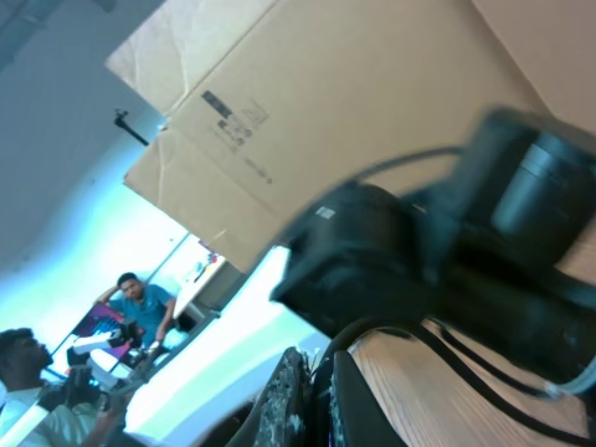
**Need the farther of the surface at (556, 278) and the surface at (595, 255) from the camera.**
surface at (595, 255)

**What distance separates the surface at (78, 220) from the camera in mm? Roughly is fine. Digits only.**
3827

**The surface at (556, 278) is how far from the cardboard box @ (308, 99) in mm? Roughly is fine. Digits only.**
709

**which one closer to camera, the cardboard box @ (308, 99) or the surface at (581, 308)?**
surface at (581, 308)

